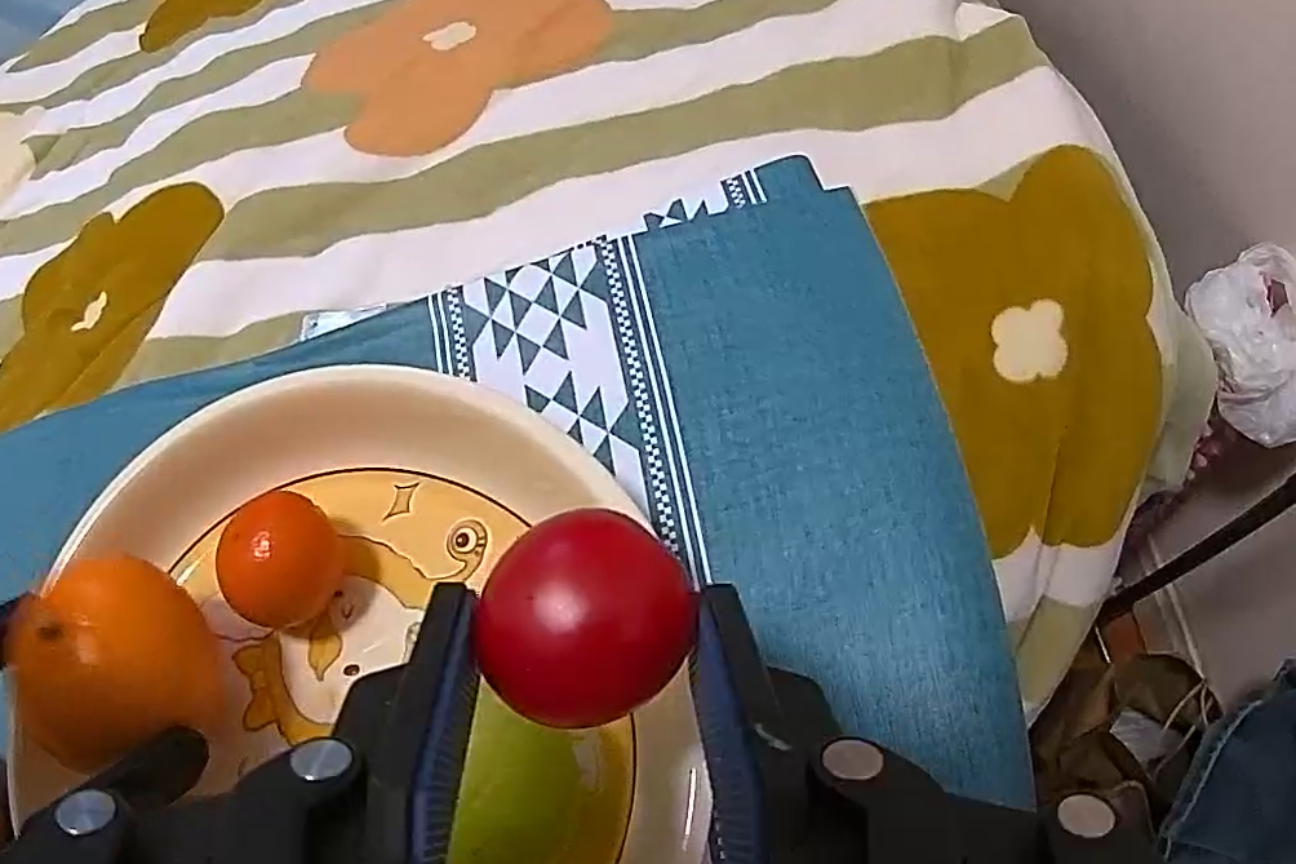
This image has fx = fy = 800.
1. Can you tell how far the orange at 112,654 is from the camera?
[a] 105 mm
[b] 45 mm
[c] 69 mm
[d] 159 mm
d
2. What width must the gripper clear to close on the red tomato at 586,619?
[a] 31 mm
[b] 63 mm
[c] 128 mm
a
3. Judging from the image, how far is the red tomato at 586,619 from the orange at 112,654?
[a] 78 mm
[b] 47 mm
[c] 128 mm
c
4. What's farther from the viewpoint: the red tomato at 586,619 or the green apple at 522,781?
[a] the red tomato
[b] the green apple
b
